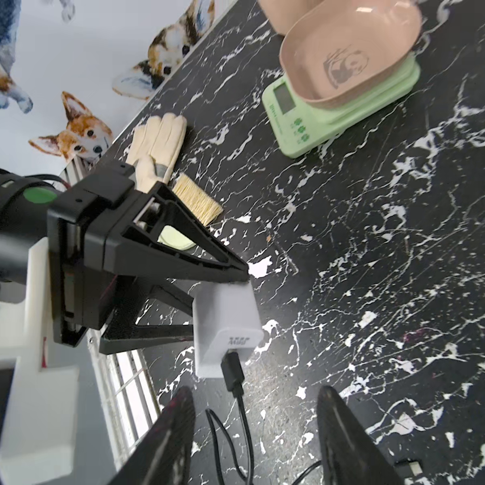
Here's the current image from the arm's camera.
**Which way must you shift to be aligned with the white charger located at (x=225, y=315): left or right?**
left

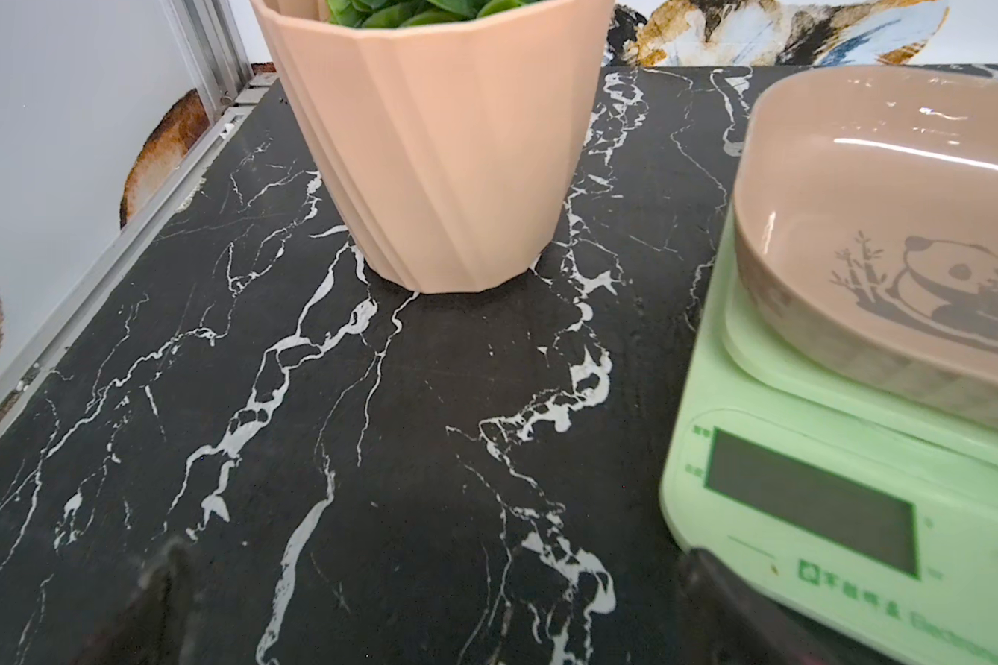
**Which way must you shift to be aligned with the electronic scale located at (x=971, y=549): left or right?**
right

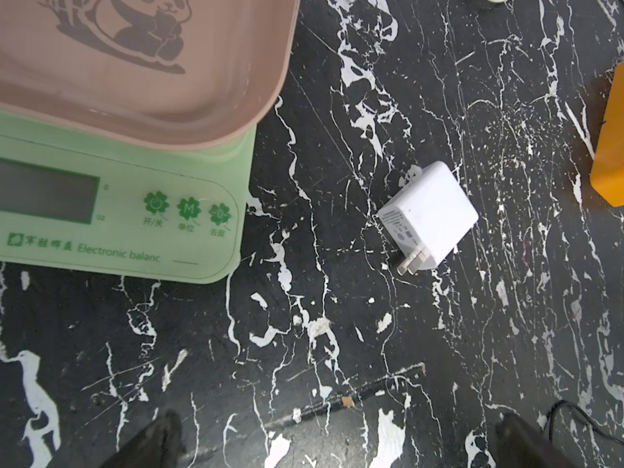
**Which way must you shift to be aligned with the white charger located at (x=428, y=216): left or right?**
right

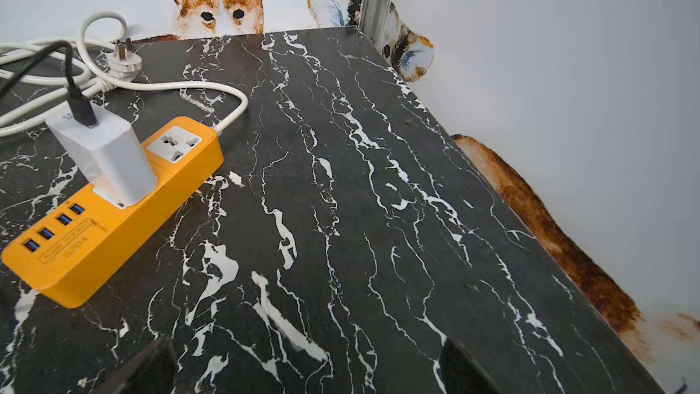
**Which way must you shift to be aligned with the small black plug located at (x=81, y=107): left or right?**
left

